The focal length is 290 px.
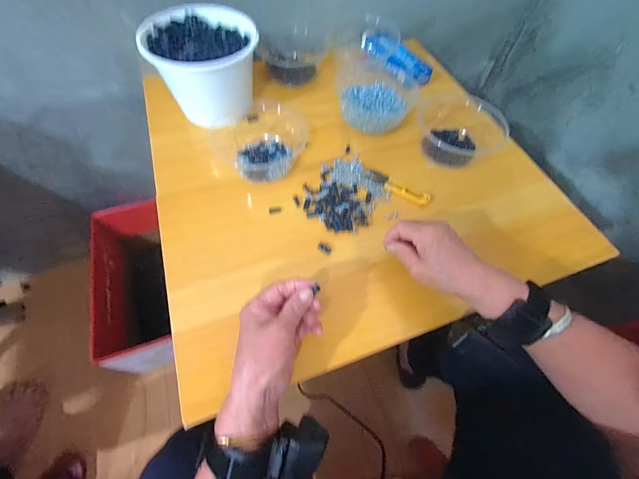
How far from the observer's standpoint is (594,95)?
64.9 centimetres

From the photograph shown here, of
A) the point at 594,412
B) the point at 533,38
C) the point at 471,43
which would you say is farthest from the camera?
the point at 471,43

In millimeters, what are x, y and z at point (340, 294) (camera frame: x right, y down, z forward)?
(25, 67, 352)

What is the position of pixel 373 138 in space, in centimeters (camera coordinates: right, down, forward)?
(9.5, -17.7, 50.3)

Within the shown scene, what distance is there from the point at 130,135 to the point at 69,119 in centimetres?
10.7

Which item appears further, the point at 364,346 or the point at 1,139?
the point at 1,139

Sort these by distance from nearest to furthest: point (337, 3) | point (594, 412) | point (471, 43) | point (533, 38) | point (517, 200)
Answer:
point (594, 412), point (517, 200), point (337, 3), point (533, 38), point (471, 43)

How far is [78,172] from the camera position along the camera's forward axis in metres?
0.677

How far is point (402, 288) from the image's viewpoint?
0.342m

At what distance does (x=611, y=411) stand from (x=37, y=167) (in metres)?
1.015

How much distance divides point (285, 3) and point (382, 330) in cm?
59.0

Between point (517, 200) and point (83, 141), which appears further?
point (83, 141)

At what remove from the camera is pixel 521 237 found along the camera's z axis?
42.1 centimetres

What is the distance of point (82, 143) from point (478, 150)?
80.6 cm

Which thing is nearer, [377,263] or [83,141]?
[377,263]

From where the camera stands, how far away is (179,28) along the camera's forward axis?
0.457m

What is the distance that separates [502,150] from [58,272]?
3.926 feet

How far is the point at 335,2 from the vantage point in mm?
526

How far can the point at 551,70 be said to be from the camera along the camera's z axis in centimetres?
72.0

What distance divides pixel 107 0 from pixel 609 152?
1.032 m

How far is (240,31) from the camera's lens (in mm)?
468

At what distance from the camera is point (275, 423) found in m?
0.263

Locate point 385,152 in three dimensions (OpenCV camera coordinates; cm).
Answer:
(11.5, -15.4, 50.4)
